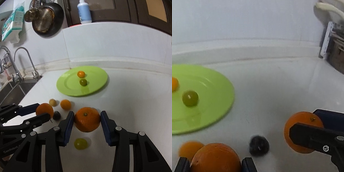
The estimated distance from the spot at pixel <240, 125> to the white countertop @ <273, 101> is 10.4 cm.
The estimated distance from the spot at pixel <214, 6> to the small green fruit @ <189, 98> is 25.3 cm.
The estimated distance from the spot at pixel <185, 161> to the spot at pixel <330, 72> is 59.2 cm.
The estimated distance from the spot at pixel <260, 17> to the spot at pixel <289, 134> is 41.3 cm.
The distance from the camera to the small green fruit @ <189, 98> is 26.8 cm.
The depth of the spot at pixel <185, 161> is 9.6 cm.
